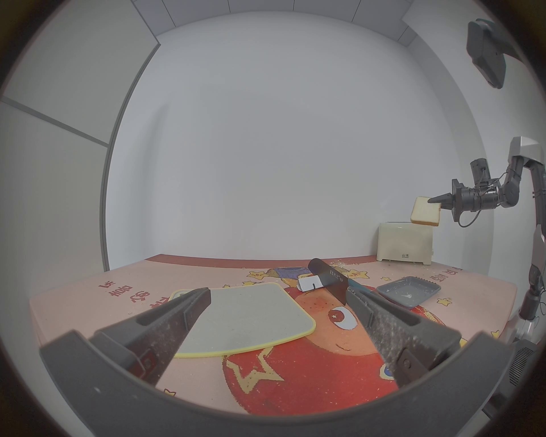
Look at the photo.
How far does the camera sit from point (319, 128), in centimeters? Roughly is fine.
That's 61 cm.
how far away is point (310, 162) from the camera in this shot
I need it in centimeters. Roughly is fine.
About 61 cm.
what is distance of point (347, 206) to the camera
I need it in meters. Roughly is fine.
Around 0.61 m.
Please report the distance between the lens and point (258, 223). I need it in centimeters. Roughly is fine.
It's about 61 cm away.
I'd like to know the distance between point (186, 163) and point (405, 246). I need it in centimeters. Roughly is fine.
They're about 99 cm apart.
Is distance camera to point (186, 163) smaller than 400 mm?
Nope
